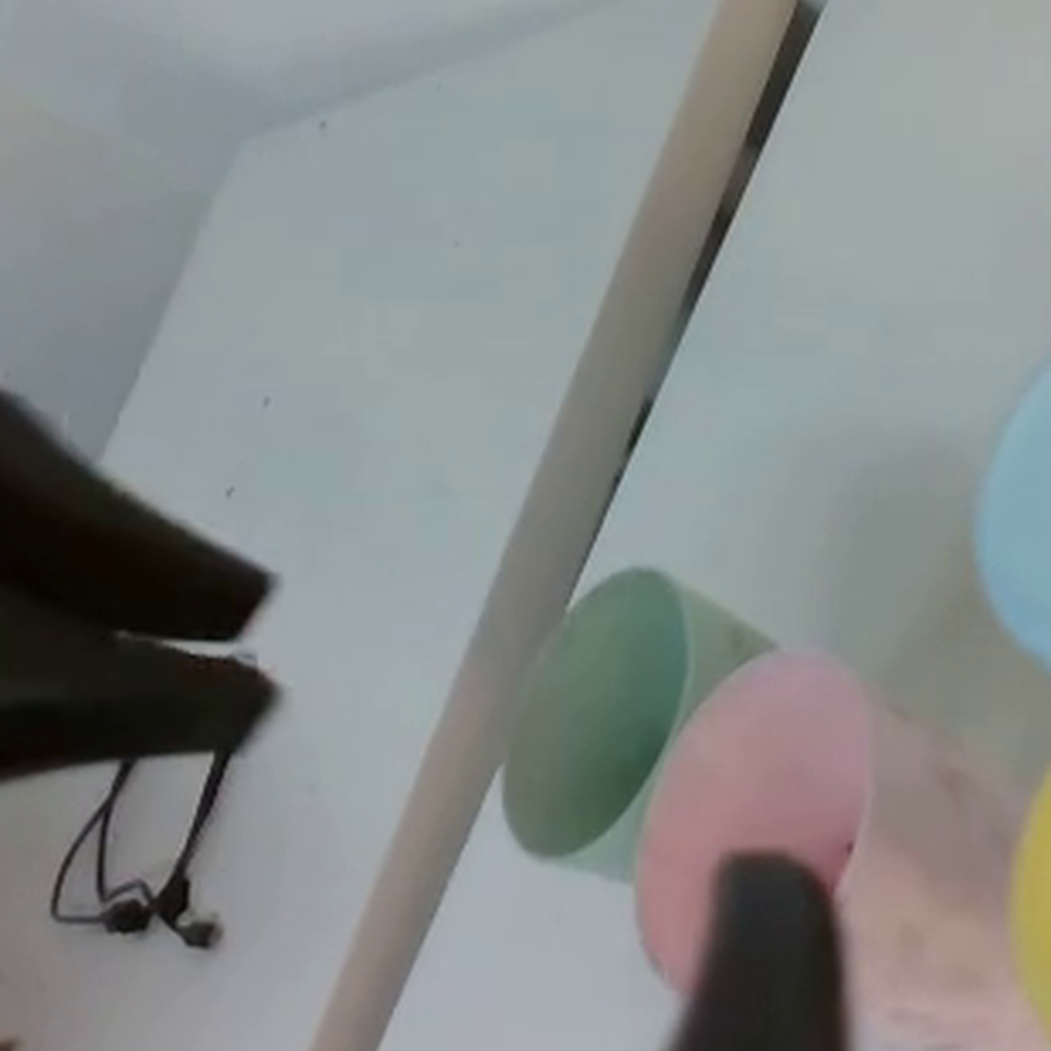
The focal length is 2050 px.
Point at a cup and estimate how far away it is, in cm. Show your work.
Pixel: (645, 645)
Edge pixels: (529, 852), (689, 593)
Size in pixels = √((689 - 529)² + (852 - 593)²) = 304 px
Physical size ≈ 7.5 cm
Distance = focal length × physical size / size in pixels = 2050 × 7.5 / 304 = 50.6 cm
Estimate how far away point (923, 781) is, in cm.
41.4
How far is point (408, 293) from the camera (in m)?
0.986
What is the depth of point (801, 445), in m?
0.646
